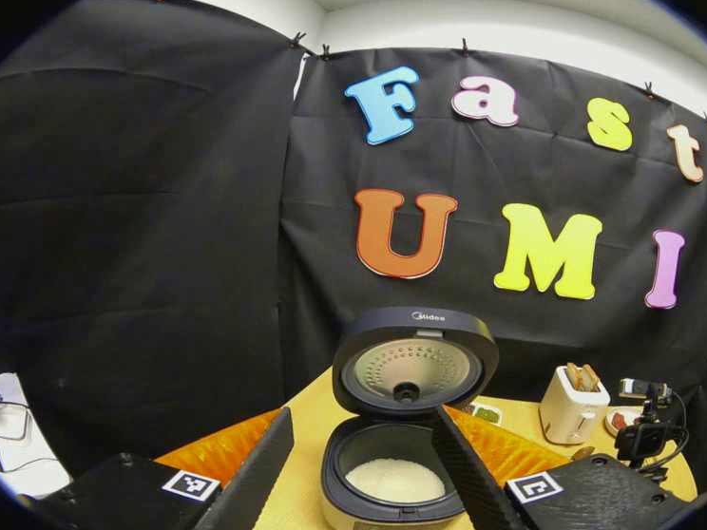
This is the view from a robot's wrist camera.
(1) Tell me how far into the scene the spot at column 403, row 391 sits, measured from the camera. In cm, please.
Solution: That's 41.0 cm.
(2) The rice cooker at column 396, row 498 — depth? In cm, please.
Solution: 33.5 cm or so.
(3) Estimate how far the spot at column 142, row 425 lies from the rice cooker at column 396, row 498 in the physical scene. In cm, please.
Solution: 73.3 cm
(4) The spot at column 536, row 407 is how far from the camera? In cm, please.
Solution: It's about 66.2 cm away.
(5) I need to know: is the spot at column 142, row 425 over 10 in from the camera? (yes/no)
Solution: yes
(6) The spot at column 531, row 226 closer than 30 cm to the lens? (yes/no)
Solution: no
